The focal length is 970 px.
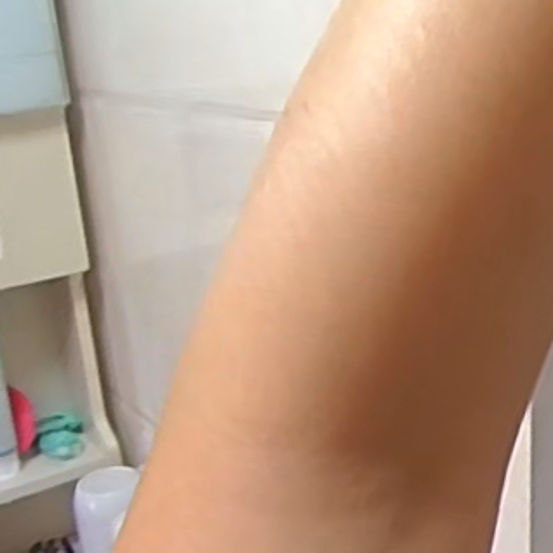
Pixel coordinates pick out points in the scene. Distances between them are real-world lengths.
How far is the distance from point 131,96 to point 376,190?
750 millimetres

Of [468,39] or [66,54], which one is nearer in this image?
[468,39]

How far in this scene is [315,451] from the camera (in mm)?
163

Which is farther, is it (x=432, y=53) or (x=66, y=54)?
(x=66, y=54)

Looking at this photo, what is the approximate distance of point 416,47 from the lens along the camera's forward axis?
172 millimetres

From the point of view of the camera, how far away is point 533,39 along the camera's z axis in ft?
0.561

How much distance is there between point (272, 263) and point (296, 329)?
0.041 feet

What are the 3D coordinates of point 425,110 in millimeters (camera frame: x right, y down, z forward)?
(25, -28, 167)

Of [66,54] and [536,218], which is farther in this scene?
[66,54]

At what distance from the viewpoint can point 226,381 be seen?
16.8 cm

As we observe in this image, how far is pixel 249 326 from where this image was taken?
0.551 feet

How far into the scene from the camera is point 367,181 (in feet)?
0.550

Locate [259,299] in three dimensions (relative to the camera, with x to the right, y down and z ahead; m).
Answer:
(-0.003, 0.004, 0.168)

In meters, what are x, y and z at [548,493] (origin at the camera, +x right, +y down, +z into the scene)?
(0.122, 0.097, 0.423)

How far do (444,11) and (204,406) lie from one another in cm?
8.0

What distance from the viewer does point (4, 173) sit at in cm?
85.9

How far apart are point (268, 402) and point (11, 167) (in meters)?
0.741

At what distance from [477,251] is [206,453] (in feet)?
0.195

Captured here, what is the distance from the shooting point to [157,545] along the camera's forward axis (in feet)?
0.534

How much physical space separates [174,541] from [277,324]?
0.041 metres

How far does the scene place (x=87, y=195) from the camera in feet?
2.886
